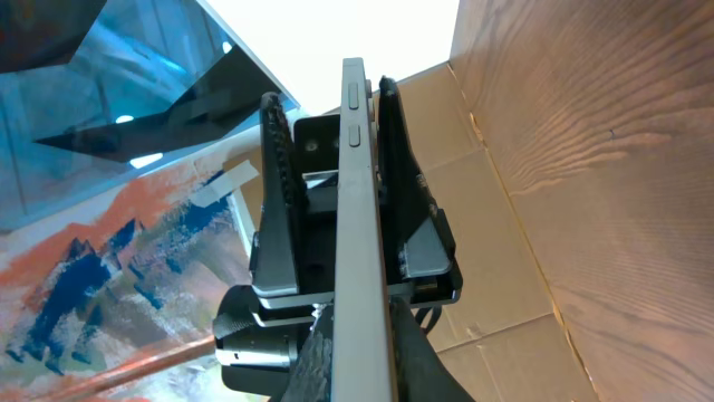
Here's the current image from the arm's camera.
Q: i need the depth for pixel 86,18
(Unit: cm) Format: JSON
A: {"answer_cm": 46.2}
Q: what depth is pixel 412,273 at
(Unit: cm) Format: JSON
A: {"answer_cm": 14.6}
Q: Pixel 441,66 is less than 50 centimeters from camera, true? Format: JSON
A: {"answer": false}
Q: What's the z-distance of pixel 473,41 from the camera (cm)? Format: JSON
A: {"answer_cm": 62.8}
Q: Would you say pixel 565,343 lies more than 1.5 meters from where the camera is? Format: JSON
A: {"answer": false}
